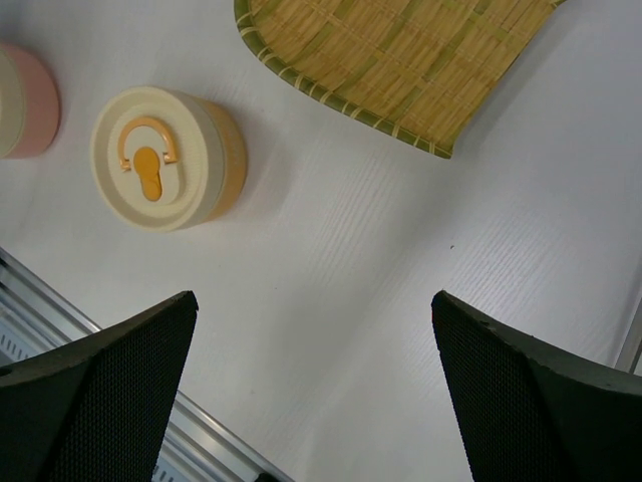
Question: Advance the TCP 12 cm along its approach direction: would it remain short of the yellow woven tray at x=401, y=60?
A. Yes
B. No
Answer: A. Yes

Question: State the lateral offset of the yellow woven tray at x=401, y=60 with respect to the gripper tips.
A. right by 6.4 cm
B. left by 6.4 cm
Answer: A. right by 6.4 cm

